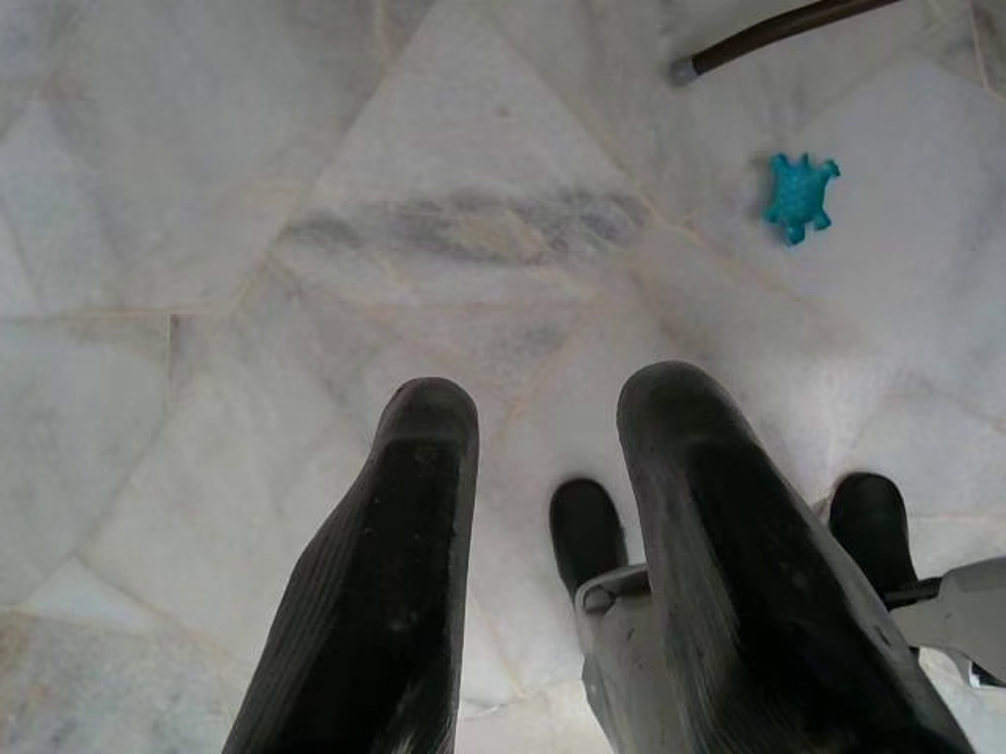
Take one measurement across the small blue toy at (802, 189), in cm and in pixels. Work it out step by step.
Physical span ≈ 9.1 cm
Endpoints: (796, 245), (807, 154)
Span in pixels = √((807 - 796)² + (245 - 154)²) = 92 px
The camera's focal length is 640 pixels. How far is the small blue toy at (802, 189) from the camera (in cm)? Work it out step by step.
Distance = focal length · physical span / span in pixels = 640 · 9.1 / 92 = 63.3 cm
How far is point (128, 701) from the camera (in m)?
0.654
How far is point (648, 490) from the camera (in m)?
0.087
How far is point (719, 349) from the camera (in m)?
0.644
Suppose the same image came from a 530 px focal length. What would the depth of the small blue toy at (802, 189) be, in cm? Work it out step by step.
Distance = focal length · physical span / span in pixels = 530 · 9.1 / 92 = 52.4 cm
